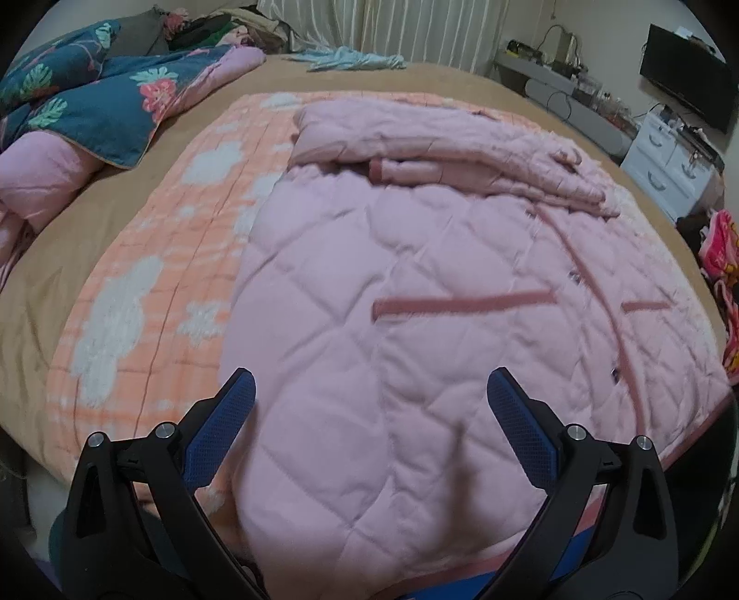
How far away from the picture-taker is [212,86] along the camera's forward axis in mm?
603

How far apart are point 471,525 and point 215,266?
0.259 metres

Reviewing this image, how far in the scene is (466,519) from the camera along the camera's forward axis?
0.357ft

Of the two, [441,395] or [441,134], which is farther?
[441,134]

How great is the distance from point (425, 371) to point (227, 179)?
329 mm

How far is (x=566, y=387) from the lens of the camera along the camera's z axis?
0.479 ft

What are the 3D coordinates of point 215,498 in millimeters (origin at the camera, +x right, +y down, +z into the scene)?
(-82, 109, 105)

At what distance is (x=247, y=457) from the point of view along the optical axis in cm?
11.2

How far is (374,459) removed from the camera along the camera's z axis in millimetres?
122

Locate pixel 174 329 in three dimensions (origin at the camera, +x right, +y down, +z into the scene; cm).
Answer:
(-14.2, 2.6, 17.2)

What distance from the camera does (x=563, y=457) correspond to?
2.18 inches

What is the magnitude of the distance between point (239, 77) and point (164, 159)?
76.5cm

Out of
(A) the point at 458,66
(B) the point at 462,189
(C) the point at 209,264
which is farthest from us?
(A) the point at 458,66

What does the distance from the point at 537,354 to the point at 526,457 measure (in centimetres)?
10.3

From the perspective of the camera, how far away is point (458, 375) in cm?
14.6

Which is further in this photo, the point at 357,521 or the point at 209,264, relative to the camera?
the point at 209,264

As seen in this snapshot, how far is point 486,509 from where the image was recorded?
0.366ft
